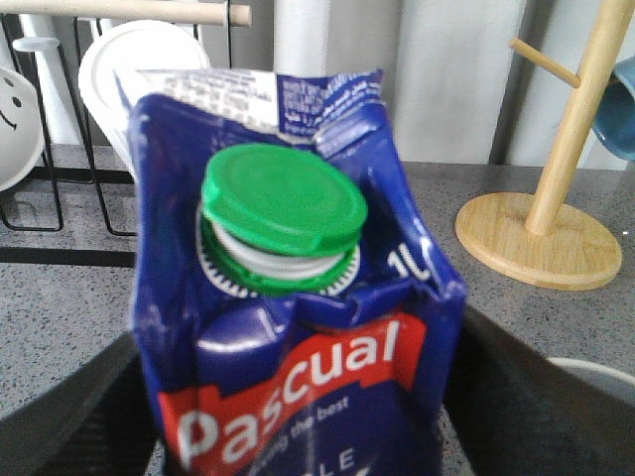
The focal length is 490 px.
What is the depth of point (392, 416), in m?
0.092
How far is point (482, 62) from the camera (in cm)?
47.8
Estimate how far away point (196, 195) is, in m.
0.088
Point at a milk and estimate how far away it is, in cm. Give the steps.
Position in the image: (289, 298)
Edges: (136, 272), (454, 272)
Size in the image = 454 - 136 = 318 px
Physical size ≈ 5.1 cm
Distance from the camera = focal length · physical size / size in the image = 490 · 5.1 / 318 = 7.9 cm
